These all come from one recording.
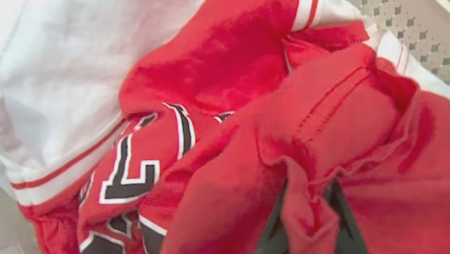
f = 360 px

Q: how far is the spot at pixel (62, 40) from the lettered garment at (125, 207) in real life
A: I get 9.0 cm.
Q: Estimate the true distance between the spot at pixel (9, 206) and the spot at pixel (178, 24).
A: Looks like 13.9 cm.
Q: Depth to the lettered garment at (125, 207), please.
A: The camera is 19.1 cm from the lettered garment at (125, 207).
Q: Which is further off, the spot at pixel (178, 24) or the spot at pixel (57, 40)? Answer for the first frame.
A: My answer is the spot at pixel (178, 24).
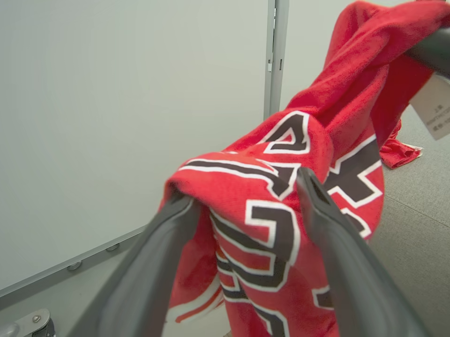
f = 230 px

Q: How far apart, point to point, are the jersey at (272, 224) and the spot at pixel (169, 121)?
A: My estimate is 57.6 cm.
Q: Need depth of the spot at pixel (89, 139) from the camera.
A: It's about 52.5 cm away.
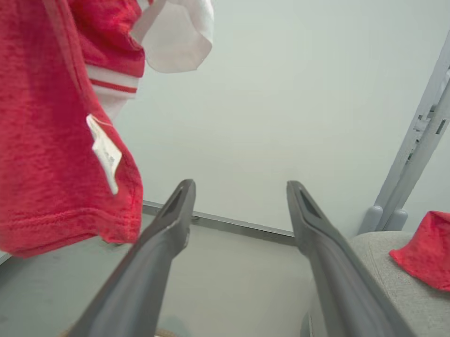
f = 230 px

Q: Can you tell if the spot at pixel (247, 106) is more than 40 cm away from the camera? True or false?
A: True.
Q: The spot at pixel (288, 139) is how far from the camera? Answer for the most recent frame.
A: It's 62.2 cm away.
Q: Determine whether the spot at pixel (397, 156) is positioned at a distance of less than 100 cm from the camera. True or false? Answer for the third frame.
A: True.
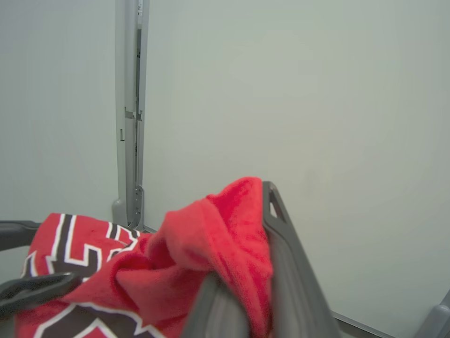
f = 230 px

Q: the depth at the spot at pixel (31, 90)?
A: 47.2 cm, roughly.
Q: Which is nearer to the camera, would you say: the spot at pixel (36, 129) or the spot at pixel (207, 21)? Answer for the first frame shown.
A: The spot at pixel (36, 129) is closer.
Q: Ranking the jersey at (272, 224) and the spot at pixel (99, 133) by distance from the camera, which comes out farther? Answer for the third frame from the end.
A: The spot at pixel (99, 133) is further away.
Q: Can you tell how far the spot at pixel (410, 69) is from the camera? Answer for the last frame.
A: It's 42.4 cm away.
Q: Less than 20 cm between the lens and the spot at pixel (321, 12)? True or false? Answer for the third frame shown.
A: False.
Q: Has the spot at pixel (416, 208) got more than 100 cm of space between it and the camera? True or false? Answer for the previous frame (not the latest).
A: False.
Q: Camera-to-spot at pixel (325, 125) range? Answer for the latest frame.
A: The spot at pixel (325, 125) sits about 53.2 cm away.
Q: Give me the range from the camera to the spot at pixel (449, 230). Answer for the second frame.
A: 32.6 cm, roughly.
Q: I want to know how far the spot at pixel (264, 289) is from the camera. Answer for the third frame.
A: That's 64.5 cm.
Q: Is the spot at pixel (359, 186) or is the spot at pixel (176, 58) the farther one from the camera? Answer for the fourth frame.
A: The spot at pixel (176, 58), by depth.
